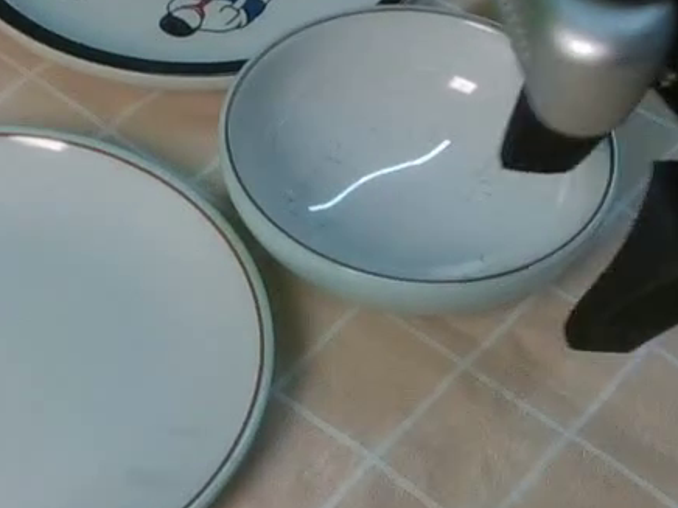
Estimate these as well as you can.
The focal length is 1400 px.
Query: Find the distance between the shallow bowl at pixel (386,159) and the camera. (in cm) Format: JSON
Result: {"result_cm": 49.7}
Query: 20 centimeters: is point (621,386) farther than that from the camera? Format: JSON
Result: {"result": true}
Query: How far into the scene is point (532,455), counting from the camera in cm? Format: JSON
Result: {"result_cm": 42.7}
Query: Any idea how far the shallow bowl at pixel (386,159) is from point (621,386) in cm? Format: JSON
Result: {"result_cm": 11.6}
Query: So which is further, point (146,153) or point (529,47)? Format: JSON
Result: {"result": "point (146,153)"}
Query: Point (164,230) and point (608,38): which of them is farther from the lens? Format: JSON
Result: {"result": "point (164,230)"}
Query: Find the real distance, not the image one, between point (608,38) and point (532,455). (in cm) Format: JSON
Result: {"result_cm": 20.4}
